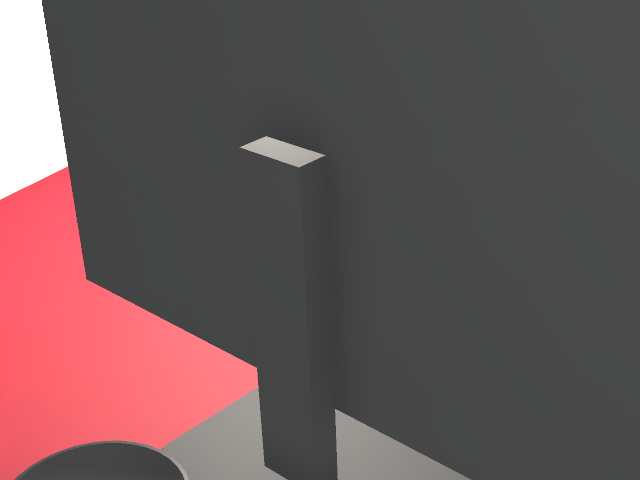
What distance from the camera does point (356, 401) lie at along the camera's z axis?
29.69 inches

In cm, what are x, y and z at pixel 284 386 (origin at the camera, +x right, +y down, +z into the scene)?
(-2.6, 10.7, 76.3)

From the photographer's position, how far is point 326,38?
0.643 m

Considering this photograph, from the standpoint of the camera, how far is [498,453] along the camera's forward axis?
0.672 metres

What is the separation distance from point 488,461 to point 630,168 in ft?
0.790

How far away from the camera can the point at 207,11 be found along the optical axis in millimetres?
710

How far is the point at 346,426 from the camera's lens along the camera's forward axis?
2.828 ft

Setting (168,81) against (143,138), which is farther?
(143,138)

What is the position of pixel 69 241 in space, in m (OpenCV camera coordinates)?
(-0.289, 0.002, 1.204)

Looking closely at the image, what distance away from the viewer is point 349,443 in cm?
84.2

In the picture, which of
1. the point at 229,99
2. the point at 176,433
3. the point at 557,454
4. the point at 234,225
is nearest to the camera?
the point at 557,454

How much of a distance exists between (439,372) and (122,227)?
0.336m

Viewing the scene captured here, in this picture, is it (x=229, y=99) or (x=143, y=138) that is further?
(x=143, y=138)

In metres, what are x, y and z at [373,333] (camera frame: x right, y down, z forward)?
(0.037, 0.064, 0.714)

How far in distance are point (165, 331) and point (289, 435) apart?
0.914 feet

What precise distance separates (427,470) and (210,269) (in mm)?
230

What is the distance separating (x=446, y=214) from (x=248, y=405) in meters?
0.337

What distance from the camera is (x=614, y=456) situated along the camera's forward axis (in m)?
0.606

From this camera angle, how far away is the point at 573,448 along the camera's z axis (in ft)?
2.054

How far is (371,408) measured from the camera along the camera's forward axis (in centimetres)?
74.5

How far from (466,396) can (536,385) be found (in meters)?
0.059

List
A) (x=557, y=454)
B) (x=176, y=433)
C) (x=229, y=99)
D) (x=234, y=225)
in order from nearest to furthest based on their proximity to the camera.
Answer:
1. (x=557, y=454)
2. (x=229, y=99)
3. (x=234, y=225)
4. (x=176, y=433)
